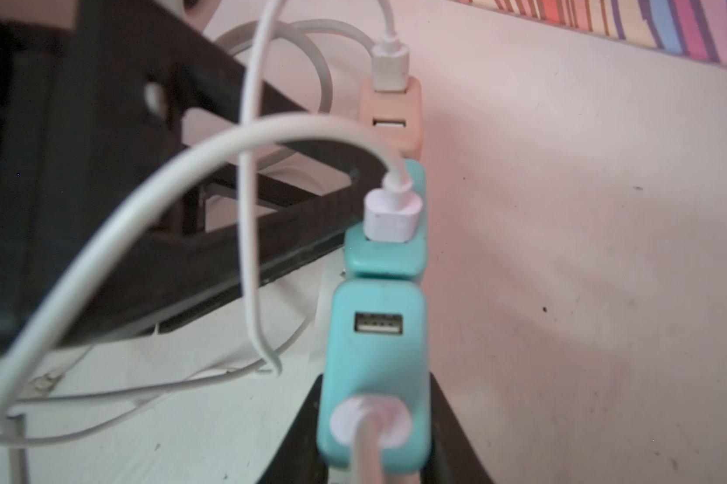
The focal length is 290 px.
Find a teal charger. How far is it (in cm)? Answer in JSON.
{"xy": [378, 357], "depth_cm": 7.2}
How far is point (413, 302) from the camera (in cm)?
7.7
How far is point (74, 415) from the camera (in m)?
0.140
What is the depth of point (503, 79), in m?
0.221
